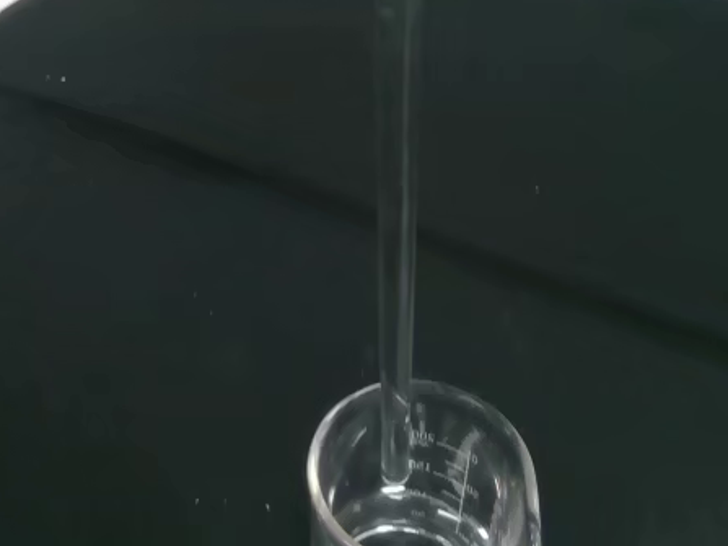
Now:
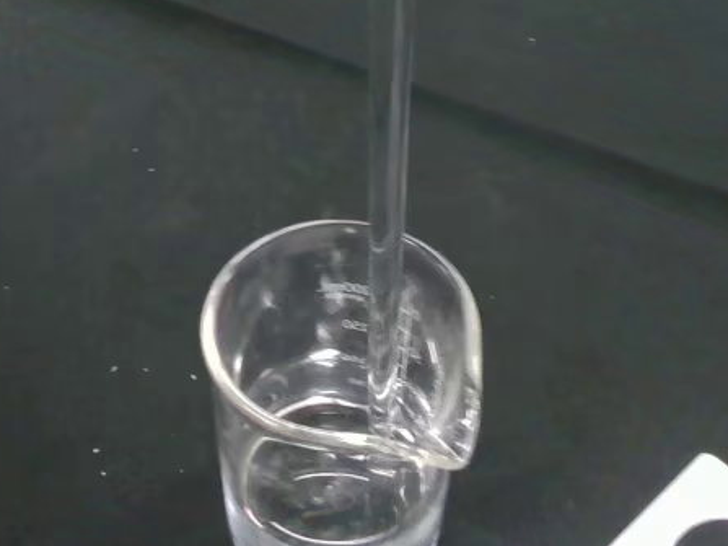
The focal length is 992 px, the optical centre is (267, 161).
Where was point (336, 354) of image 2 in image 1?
[402, 489]
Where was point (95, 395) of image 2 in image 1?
[182, 525]
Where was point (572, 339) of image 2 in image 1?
[593, 467]
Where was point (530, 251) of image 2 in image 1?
[550, 387]
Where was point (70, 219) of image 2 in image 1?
[144, 361]
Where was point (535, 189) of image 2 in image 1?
[549, 329]
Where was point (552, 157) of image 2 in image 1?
[562, 298]
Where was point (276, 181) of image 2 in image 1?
[322, 323]
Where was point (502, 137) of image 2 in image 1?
[517, 280]
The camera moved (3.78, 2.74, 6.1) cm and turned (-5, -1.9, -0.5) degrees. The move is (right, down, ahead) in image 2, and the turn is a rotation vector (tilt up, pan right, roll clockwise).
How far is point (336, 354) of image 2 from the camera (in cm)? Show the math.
Match in image 1: (402, 489)
Lens distortion: small
With the camera's turn undone = (402, 489) rotated by (5, 1.9, 0.5) degrees = (430, 398)
Parallax in x = 430 − 336 = 94 px
Pixels from centre = 430 − 267 = 163 px
Depth = (focal length × move right − pixels from centre × move ahead) ÷ parallax = (992 × 3.78 − 163 × 6.1) ÷ 94 = (3749.76 − 994.3) ÷ 94 = 2755.46 ÷ 94 = 29.3 cm
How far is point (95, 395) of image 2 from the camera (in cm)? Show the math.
Match in image 1: (182, 525)
Lens distortion: small
With the camera's turn undone = (182, 525) rotated by (5, 1.9, 0.5) degrees = (214, 428)
Parallax in x = 214 − 95 = 119 px
Pixels from centre = 214 − 267 = -53 px
Depth = (focal length × move right − pixels from centre × move ahead) ÷ parallax = (992 × 3.78 − (-53) × 6.1) ÷ 119 = (3749.76 − (-323.3)) ÷ 119 = 4073.06 ÷ 119 = 34.2 cm
